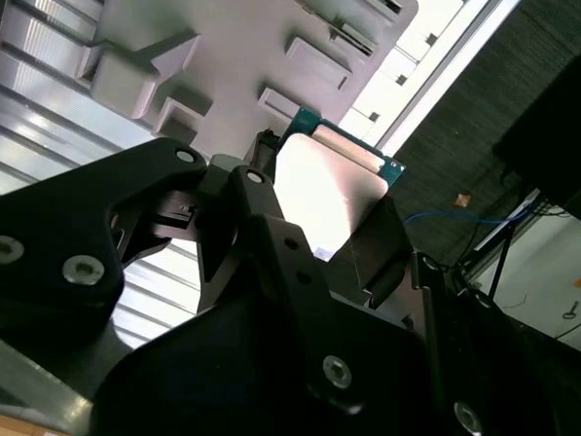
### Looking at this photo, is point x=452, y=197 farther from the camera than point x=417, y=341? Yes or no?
Yes.

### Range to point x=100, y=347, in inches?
Around 2.5in.

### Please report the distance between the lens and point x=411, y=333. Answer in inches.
Around 3.6in.

